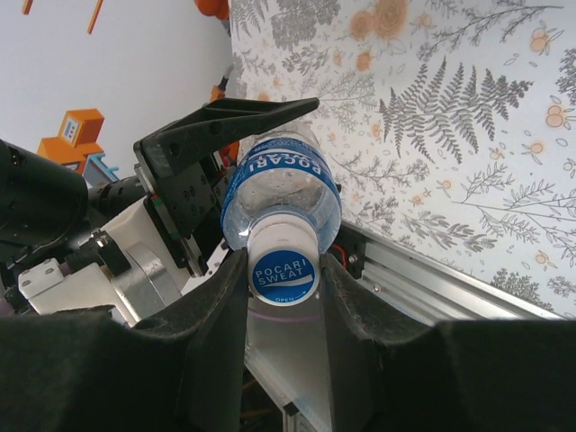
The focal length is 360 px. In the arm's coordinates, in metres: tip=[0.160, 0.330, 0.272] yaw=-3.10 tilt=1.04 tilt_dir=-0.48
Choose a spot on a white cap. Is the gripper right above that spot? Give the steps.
White cap: pixel (283, 270)
Going straight down, the gripper lands at: (557, 165)
Gap right in the picture ≈ 0.010 m (as if seen from straight overhead; perspective puts the point's pixel left of the landing spot)
Gap up in the picture ≈ 0.004 m
Picture right, in the arm's axes = (cos(yaw), sin(yaw)) = (cos(-3.10), sin(-3.10)) = (-0.999, -0.042)
Picture up, in the arm's axes = (-sin(yaw), cos(yaw)) = (0.042, -0.999)
Move = gap right * picture right + gap up * picture up = 0.010 * (-0.999, -0.042) + 0.004 * (0.042, -0.999) = (-0.010, -0.004) m
Goal = tip + move = (0.160, 0.330) + (-0.010, -0.004) = (0.150, 0.326) m
Length of the move = sqrt((-0.010)^2 + (-0.004)^2) = 0.011 m
Lined up (within 0.02 m)? 0.011 < 0.02, so yes
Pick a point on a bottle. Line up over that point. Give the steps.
Bottle: pixel (279, 175)
Going straight down, the gripper lands at: (557, 165)
Gap right in the picture ≈ -0.031 m
Gap up in the picture ≈ 0.026 m (as if seen from straight overhead; perspective puts the point's pixel below the landing spot)
Picture right, in the arm's axes = (cos(yaw), sin(yaw)) = (cos(-3.10), sin(-3.10)) = (-0.999, -0.042)
Picture up, in the arm's axes = (-sin(yaw), cos(yaw)) = (0.042, -0.999)
Move = gap right * picture right + gap up * picture up = -0.031 * (-0.999, -0.042) + 0.026 * (0.042, -0.999) = (0.032, -0.025) m
Goal = tip + move = (0.160, 0.330) + (0.032, -0.025) = (0.192, 0.305) m
Length of the move = sqrt(0.032^2 + (-0.025)^2) = 0.041 m
Lined up before moving (within 0.02 m)? 0.041 >= 0.02, so no
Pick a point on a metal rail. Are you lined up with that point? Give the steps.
Metal rail: pixel (432, 274)
Going straight down, the gripper lands at: (557, 165)
Gap right in the picture ≈ -0.087 m
Gap up in the picture ≈ -0.151 m
Picture right, in the arm's axes = (cos(yaw), sin(yaw)) = (cos(-3.10), sin(-3.10)) = (-0.999, -0.042)
Picture up, in the arm's axes = (-sin(yaw), cos(yaw)) = (0.042, -0.999)
Move = gap right * picture right + gap up * picture up = -0.087 * (-0.999, -0.042) + (-0.151) * (0.042, -0.999) = (0.081, 0.155) m
Goal = tip + move = (0.160, 0.330) + (0.081, 0.155) = (0.241, 0.485) m
Length of the move = sqrt(0.081^2 + 0.155^2) = 0.175 m
Lined up (within 0.02 m)? 0.175 >= 0.02, so no
